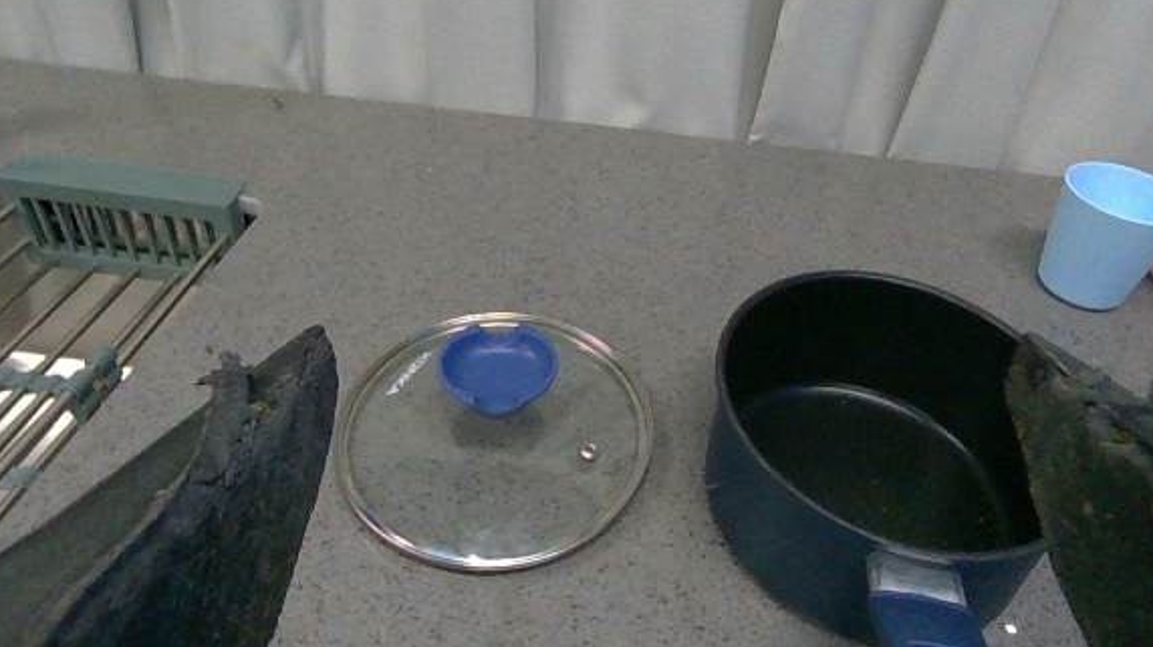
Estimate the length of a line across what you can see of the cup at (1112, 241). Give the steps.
True span: about 10.3 cm
Endpoints: (1093, 308), (1134, 169)
Span in the image = sqrt((1134 - 1093)^2 + (308 - 169)^2) = 145 px
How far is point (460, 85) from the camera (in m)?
0.74
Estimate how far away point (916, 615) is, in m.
0.28
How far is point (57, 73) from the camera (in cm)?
77.4
